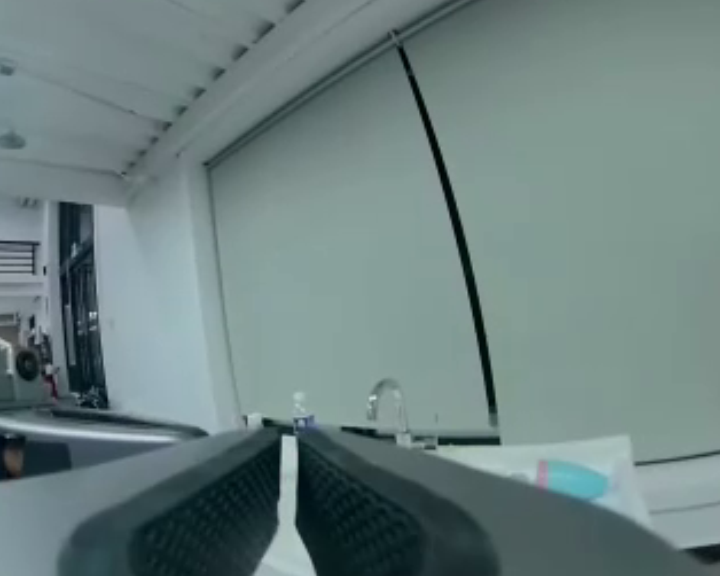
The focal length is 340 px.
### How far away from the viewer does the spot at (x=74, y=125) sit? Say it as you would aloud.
One hundred eighty-three centimetres

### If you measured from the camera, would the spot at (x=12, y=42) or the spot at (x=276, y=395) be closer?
The spot at (x=12, y=42)

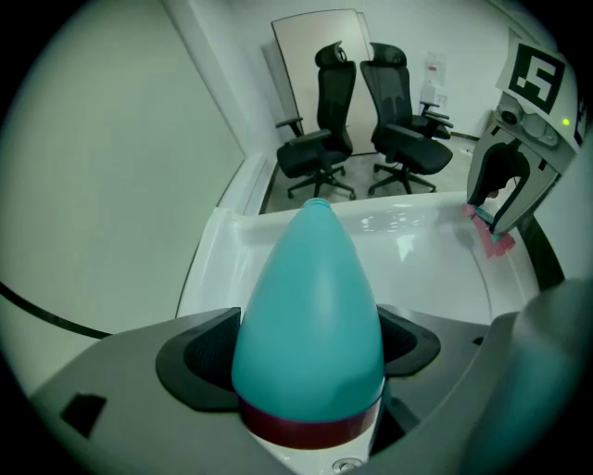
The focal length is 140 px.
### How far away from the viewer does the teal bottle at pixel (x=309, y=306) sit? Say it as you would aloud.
Seven centimetres

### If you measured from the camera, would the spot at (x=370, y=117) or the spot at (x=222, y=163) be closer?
The spot at (x=222, y=163)

